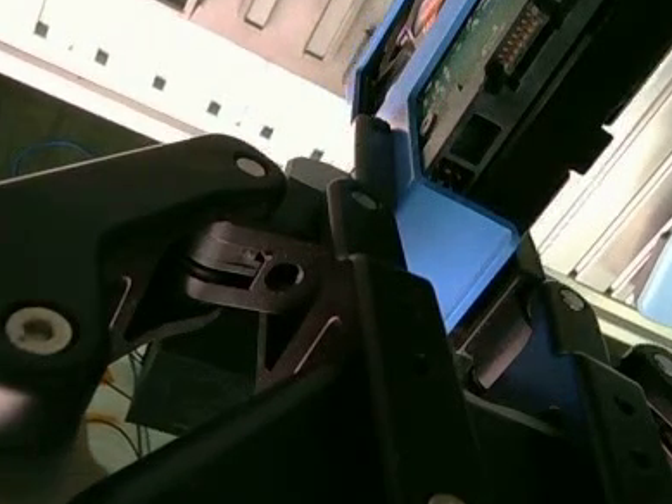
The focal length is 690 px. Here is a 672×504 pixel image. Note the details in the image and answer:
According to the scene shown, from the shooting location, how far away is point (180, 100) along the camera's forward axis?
48.1cm

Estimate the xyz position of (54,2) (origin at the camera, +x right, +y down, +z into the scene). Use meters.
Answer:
(-0.180, -0.160, 0.446)

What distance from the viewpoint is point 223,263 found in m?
0.108

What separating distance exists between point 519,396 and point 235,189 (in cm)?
5.8

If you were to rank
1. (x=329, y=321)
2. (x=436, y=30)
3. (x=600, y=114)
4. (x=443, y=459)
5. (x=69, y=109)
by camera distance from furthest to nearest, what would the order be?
(x=69, y=109)
(x=436, y=30)
(x=600, y=114)
(x=329, y=321)
(x=443, y=459)

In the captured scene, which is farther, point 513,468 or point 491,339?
point 491,339

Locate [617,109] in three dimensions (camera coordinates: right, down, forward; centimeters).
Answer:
(5.1, -2.6, 12.0)

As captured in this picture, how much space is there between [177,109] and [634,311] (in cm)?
41.6

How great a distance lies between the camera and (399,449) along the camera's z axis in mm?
71

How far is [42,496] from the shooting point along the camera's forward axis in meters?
0.068

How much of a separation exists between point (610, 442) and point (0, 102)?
4.880ft

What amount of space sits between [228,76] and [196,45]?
2.9cm

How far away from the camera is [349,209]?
0.369 feet

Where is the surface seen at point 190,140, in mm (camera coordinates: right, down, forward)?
(-23, -18, 110)

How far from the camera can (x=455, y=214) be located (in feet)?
0.420

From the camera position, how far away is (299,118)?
48.7 centimetres

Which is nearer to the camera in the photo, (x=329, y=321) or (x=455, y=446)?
(x=455, y=446)

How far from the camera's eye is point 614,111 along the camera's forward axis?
120 millimetres

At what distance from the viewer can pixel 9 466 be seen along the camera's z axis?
7.0 centimetres

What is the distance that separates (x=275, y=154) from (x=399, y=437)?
1.452ft

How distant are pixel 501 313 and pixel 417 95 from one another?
0.056 metres

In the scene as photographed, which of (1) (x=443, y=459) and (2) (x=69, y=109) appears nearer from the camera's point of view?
(1) (x=443, y=459)

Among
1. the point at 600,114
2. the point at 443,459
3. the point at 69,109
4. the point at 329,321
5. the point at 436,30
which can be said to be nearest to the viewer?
the point at 443,459
